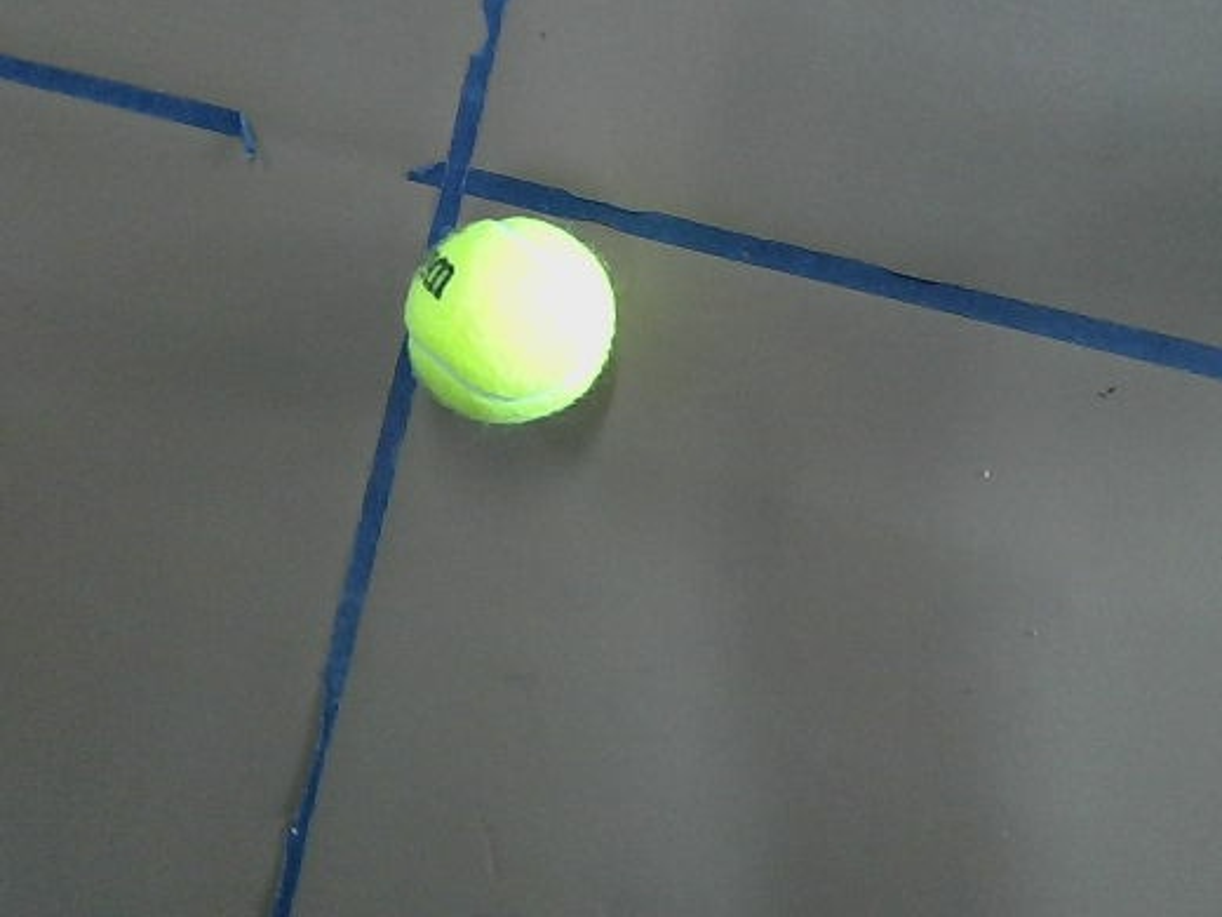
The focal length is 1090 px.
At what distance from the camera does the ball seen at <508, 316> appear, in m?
Roughly 0.330 metres.
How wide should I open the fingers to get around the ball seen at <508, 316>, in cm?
Looks like 6.5 centimetres.
